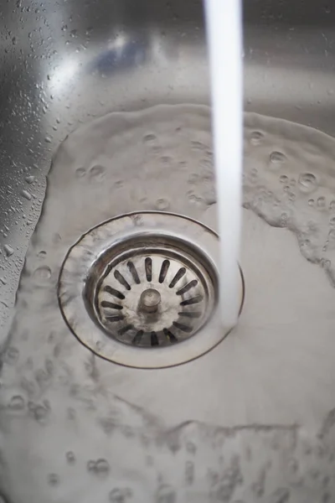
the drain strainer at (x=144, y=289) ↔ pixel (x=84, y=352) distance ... 0.06 metres.
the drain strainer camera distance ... 0.56 metres.
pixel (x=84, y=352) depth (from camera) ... 0.53 metres.
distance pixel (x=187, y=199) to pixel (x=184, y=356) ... 0.11 metres.
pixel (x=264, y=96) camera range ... 0.62 metres.
